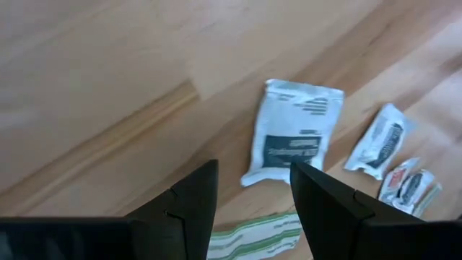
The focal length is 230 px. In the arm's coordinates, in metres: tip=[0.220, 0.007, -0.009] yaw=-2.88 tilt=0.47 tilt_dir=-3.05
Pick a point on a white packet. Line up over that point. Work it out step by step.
White packet: pixel (293, 131)
Going straight down, the gripper lands at: (254, 172)
Offset right in the image ≈ 0.019 m
Offset up in the image ≈ 0.018 m
Image right, in the arm's axes = (cos(yaw), sin(yaw)) = (cos(-2.88), sin(-2.88)) = (-0.966, -0.259)
Image up, in the arm's axes = (-sin(yaw), cos(yaw)) = (0.259, -0.966)
Move = offset right × image right + offset up × image up = 0.019 × (-0.966, -0.259) + 0.018 × (0.259, -0.966) = (-0.014, -0.022) m
Goal = tip + move = (0.220, 0.007) + (-0.014, -0.022) = (0.206, -0.015) m
Distance to move = √((-0.014)² + (-0.022)²) = 0.026 m
Already lined up (within 0.02 m)? 0.026 ≥ 0.02, so no
